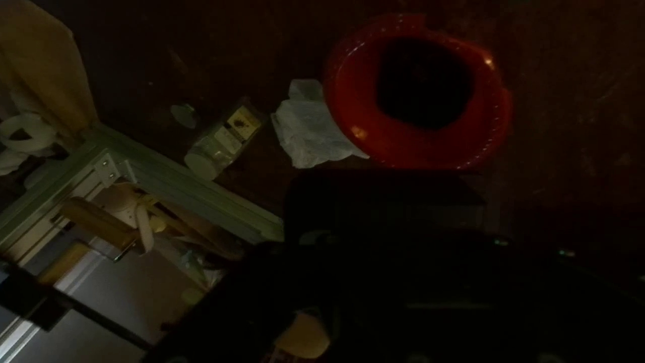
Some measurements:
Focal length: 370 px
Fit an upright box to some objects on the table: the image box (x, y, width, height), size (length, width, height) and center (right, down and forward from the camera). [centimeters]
1. red plastic bowl: [324, 14, 187, 156]; [13.9, 13.8, 5.6]; [7.6, -7.6, 30.4] cm

